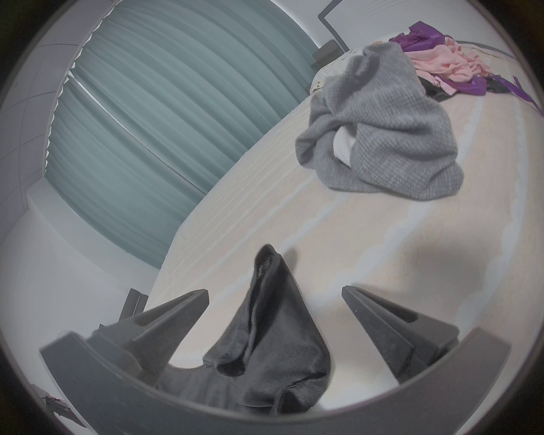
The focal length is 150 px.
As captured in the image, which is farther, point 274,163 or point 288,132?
point 288,132

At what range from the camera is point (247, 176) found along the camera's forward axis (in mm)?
492

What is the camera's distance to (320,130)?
0.187m

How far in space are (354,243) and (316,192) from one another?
9.5 centimetres

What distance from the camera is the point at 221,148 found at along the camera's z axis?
45.87 inches

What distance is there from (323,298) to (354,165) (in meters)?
0.118

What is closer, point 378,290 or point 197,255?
point 378,290

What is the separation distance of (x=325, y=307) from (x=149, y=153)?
1.632 m

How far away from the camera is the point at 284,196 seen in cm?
23.9

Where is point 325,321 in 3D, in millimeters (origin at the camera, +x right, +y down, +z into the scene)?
(40, 77, 91)

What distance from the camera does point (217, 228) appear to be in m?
0.382

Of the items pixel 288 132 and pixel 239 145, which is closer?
pixel 288 132

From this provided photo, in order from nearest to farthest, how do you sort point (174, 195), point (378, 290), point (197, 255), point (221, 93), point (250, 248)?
point (378, 290) < point (250, 248) < point (197, 255) < point (221, 93) < point (174, 195)

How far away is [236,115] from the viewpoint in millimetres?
1036

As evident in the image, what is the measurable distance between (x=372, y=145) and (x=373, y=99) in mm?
39

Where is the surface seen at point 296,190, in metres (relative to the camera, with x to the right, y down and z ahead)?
(0.039, -0.043, 0.225)

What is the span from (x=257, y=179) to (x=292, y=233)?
26.2cm

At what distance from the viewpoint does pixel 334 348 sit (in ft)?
0.247

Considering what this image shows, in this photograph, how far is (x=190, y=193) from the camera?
4.379 ft

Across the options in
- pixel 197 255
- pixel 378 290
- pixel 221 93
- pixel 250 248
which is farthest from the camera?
pixel 221 93

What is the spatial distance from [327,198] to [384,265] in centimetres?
10.0

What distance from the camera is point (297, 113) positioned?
0.624 metres

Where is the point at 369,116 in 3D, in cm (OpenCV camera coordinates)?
(7.7, -8.0, 8.8)
